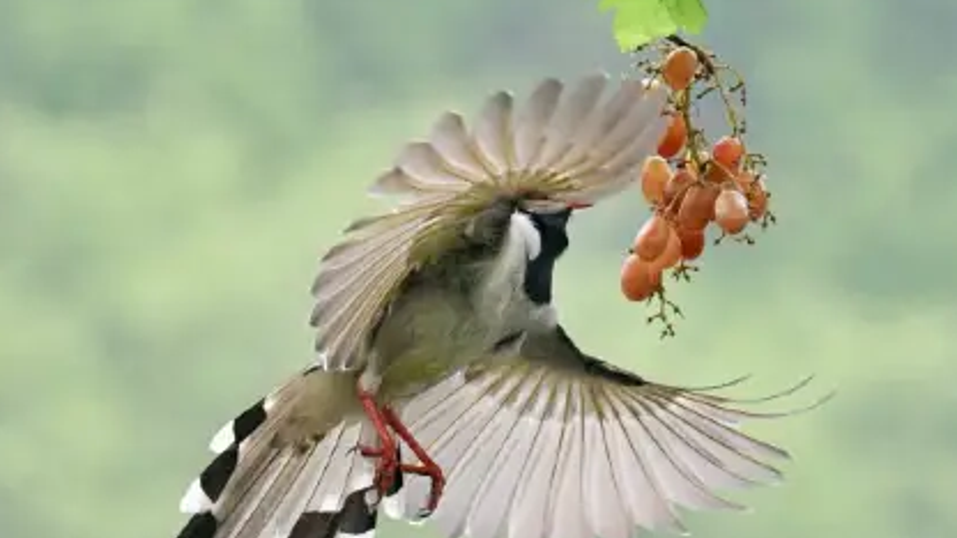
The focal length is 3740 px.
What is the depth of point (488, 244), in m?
2.42
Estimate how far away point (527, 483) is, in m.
2.75
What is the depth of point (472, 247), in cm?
242.1
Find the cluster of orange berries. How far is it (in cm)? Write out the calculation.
Position in the image: (691, 178)
Endpoints: (659, 293), (709, 58)
Size in pixels = sqrt((709 - 659)**2 + (293 - 58)**2) = 240 px
Physical size ~ 14.5 cm
Distance = focal length * physical size / size in pixels = 3740 * 14.5 / 240 = 226.0 cm
